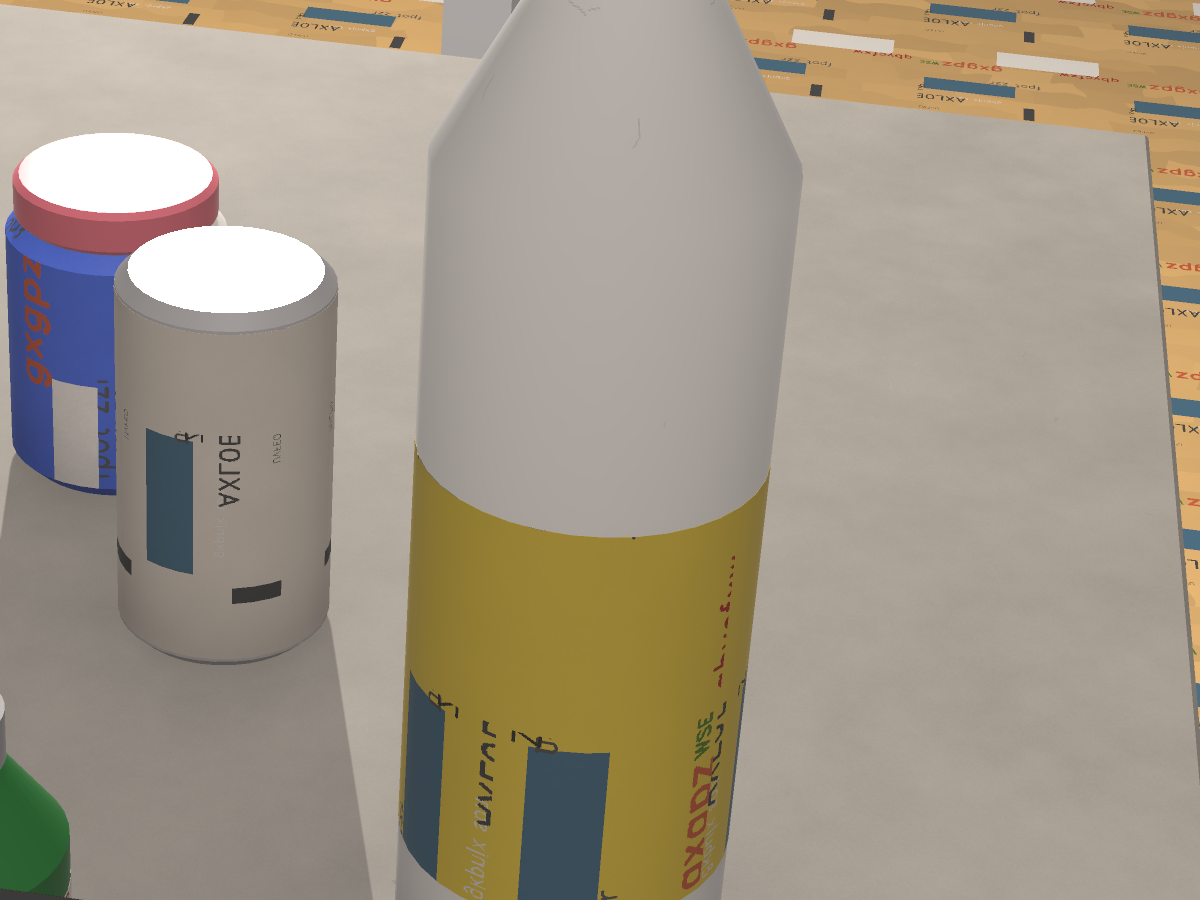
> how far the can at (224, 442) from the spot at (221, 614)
6.0cm
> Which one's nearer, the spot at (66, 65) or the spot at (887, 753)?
the spot at (887, 753)
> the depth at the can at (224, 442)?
86.2cm
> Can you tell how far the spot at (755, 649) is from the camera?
93.4cm
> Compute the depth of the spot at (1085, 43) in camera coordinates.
396.8cm
